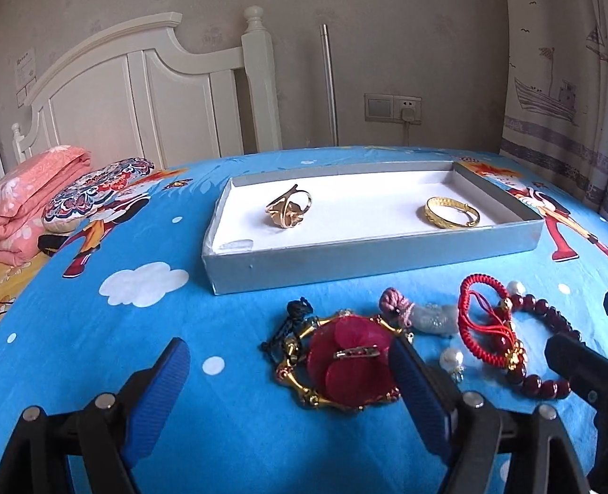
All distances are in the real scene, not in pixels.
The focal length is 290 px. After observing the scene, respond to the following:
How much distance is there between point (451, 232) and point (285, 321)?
0.131 meters

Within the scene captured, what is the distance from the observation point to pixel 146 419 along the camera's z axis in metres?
0.065

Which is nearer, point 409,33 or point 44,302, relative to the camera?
point 44,302

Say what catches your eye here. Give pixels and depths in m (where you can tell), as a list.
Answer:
- folded pink quilt (26,200)
- gold chain (302,392)
- curtain (574,73)
- dark red bead bracelet (541,347)
- gold ring (289,208)
- patterned cushion (97,191): 0.574 m

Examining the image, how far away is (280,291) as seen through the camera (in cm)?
19.6

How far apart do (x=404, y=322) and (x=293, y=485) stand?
3.96 inches

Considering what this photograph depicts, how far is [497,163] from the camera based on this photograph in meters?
0.482

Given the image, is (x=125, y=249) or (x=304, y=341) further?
(x=125, y=249)

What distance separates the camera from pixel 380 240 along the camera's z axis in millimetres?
185

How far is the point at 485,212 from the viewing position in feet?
0.901

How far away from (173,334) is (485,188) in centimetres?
34.1

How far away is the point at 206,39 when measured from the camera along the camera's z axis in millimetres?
733

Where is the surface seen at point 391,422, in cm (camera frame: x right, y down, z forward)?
(4.1, 7.8, 11.1)

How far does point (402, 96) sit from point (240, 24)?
54.9 centimetres

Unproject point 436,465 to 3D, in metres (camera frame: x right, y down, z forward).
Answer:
(0.058, 0.091, 0.088)

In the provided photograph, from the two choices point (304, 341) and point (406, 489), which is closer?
point (406, 489)

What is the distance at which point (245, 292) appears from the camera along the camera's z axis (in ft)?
0.648

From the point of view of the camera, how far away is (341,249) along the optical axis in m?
0.185
